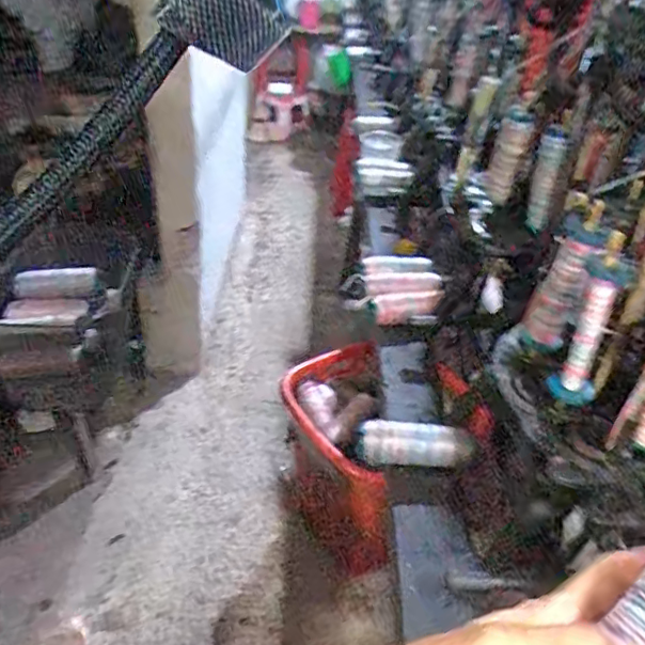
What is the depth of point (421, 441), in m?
0.80
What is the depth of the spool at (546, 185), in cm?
90.5
